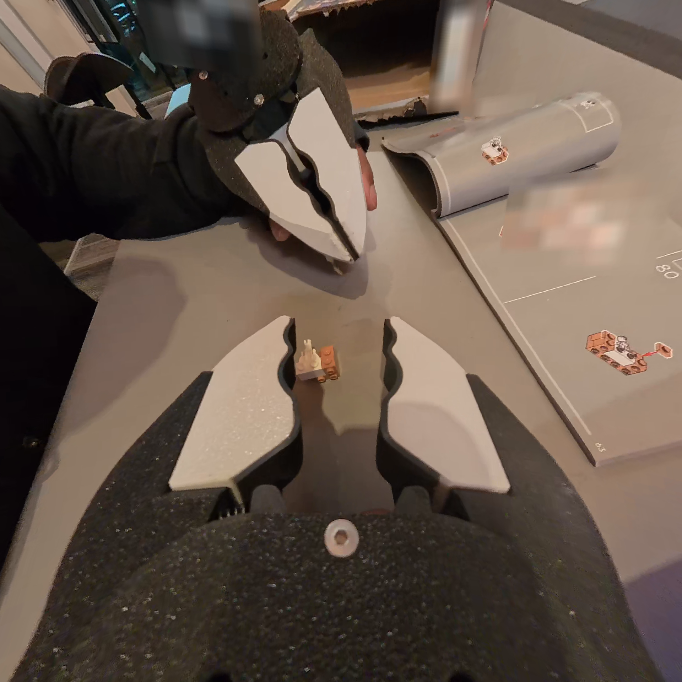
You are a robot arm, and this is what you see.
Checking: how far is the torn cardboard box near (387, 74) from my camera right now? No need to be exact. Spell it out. thirty-nine centimetres
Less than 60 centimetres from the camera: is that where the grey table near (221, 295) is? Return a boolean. true
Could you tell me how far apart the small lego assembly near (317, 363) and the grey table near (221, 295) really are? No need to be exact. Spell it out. thirteen centimetres
